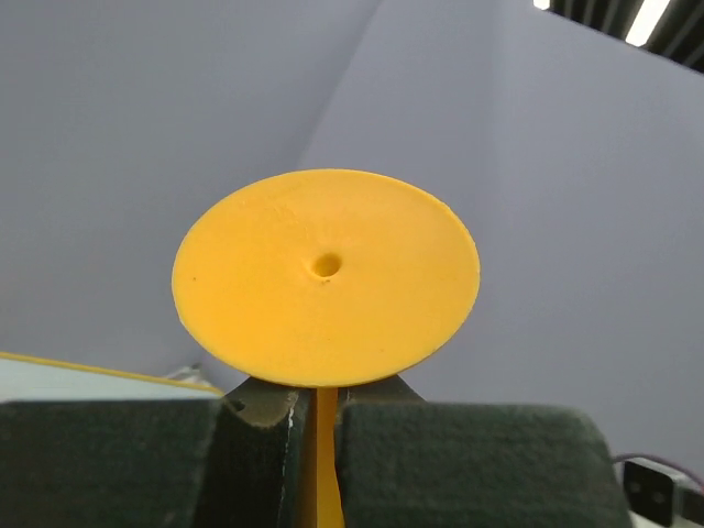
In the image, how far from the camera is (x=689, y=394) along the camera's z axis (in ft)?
2.021

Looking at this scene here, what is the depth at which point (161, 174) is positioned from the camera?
612mm

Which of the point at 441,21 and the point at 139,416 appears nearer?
the point at 139,416

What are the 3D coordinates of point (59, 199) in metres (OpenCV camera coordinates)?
(-0.355, -0.084, 0.512)

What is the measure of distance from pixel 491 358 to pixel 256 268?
2.270 ft

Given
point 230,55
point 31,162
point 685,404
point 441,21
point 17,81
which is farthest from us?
point 441,21

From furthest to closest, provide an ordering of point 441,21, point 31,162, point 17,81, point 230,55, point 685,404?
point 441,21 → point 685,404 → point 230,55 → point 31,162 → point 17,81

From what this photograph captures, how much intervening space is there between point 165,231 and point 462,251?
67.5cm

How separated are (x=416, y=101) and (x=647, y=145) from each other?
0.353m

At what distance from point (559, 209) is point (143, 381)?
648 mm

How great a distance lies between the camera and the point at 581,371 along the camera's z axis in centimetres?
67.2

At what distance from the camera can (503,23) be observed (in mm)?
659

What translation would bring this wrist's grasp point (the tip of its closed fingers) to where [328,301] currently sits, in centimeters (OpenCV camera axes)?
(0.1, -1.2, -5.2)

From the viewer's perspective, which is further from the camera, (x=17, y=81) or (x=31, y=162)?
(x=31, y=162)

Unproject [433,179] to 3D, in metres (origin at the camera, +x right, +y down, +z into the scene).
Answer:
(0.134, -0.153, 0.737)

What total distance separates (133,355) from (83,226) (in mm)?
352

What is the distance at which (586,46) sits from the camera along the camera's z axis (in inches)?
24.34

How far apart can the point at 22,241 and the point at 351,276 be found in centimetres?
56.4

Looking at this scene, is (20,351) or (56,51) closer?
(56,51)

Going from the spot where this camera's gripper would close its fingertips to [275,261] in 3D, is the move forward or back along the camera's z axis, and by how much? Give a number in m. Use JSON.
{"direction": "back", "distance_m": 0.044}

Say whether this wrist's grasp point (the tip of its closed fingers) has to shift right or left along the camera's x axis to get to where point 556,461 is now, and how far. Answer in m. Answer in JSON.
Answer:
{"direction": "right", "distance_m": 0.021}

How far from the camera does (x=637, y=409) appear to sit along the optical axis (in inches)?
25.39

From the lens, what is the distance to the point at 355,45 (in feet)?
2.497

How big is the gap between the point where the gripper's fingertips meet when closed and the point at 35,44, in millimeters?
440

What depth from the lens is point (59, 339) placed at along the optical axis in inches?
25.50

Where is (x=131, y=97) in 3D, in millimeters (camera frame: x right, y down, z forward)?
(-262, -201, 498)

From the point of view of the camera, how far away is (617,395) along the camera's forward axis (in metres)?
0.654
